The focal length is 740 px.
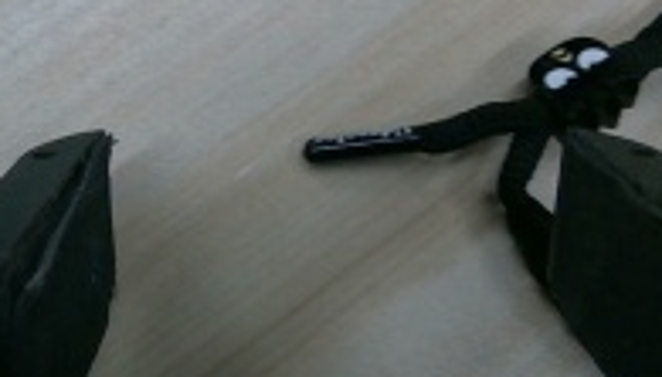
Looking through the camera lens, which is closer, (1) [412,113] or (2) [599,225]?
(2) [599,225]

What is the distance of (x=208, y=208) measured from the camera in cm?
11.5

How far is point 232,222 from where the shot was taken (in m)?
0.115

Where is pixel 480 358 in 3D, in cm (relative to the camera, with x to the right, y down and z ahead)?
(2.4, 2.7, 12.3)

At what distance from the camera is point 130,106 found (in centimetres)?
11.2

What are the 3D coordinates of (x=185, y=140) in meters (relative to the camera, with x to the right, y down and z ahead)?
(-0.023, -0.008, 0.114)

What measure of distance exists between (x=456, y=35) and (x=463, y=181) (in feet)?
0.079

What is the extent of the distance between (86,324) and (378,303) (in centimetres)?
5.1

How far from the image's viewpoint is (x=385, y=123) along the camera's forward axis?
0.120 metres

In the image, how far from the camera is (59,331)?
0.074 m

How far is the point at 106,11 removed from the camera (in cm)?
11.1

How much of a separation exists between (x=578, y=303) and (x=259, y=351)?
0.161ft

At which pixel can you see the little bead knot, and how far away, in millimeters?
(575,66), 117 millimeters

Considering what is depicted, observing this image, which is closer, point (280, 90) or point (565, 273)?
point (565, 273)

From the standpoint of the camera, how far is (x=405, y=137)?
11.7 centimetres

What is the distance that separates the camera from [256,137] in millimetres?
116
